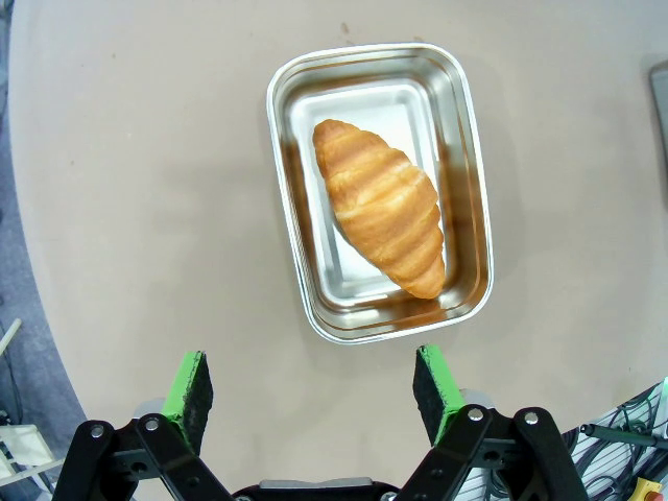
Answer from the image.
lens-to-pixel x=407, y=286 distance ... 27.4 centimetres
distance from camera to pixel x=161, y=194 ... 27.6 centimetres
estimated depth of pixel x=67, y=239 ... 27.7 centimetres
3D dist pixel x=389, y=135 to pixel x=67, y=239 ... 28.8 centimetres
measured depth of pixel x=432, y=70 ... 25.1 centimetres
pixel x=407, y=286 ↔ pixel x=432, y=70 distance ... 16.3 centimetres
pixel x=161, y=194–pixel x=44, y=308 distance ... 17.4 centimetres
